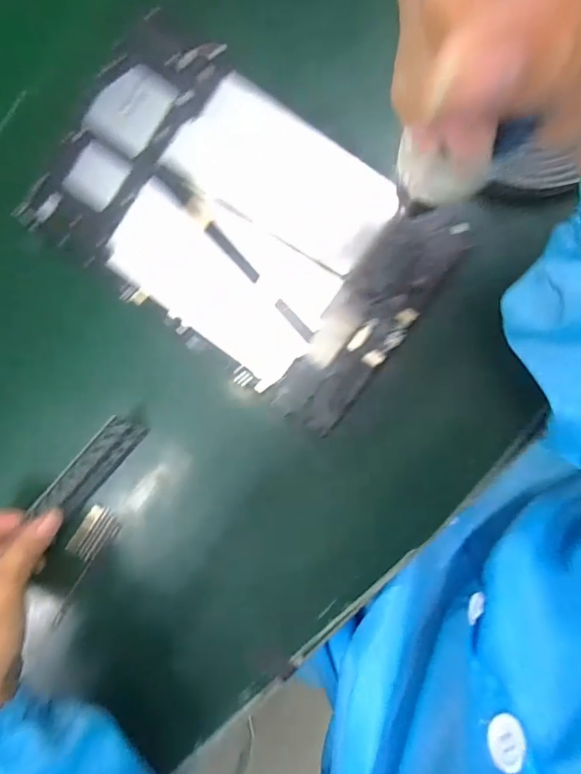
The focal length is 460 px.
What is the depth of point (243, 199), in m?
0.27
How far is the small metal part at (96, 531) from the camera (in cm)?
32.0
